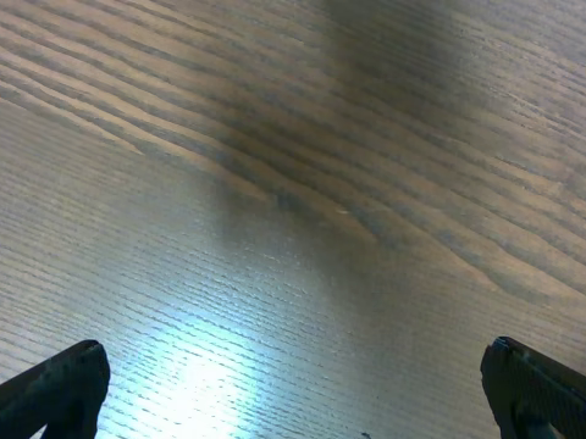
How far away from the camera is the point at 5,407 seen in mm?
63

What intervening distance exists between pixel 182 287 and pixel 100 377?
121 mm

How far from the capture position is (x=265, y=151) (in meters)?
0.22

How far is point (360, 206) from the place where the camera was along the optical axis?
0.722 feet

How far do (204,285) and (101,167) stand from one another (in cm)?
8.4

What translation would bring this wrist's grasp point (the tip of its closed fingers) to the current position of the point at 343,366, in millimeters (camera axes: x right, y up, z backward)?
(28, -47, -121)

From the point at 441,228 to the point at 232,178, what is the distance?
0.392 ft

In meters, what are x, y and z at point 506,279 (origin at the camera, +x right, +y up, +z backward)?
(0.121, -0.034, -0.223)

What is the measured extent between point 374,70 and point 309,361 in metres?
0.17

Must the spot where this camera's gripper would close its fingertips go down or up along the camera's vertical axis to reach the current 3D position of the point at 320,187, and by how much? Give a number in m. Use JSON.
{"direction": "up", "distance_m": 0.052}

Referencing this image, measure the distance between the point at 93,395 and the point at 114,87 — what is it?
17.6 centimetres

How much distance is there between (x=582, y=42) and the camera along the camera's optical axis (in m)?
0.23

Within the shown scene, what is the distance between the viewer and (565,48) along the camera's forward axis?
0.754ft

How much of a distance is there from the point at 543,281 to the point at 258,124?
185 mm

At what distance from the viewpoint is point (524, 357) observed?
8.1cm

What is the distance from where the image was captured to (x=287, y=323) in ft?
0.71

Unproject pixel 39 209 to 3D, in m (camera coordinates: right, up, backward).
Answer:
(-0.135, 0.006, -0.211)

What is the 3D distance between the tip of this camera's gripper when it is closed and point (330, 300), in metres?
0.12

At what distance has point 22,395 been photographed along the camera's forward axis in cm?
6.7

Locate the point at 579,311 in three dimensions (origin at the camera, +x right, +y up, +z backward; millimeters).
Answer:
(165, -53, -224)

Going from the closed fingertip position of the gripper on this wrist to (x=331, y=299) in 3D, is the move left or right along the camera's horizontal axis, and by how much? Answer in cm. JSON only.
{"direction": "right", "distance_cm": 2.1}

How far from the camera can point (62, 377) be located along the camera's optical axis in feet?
0.26
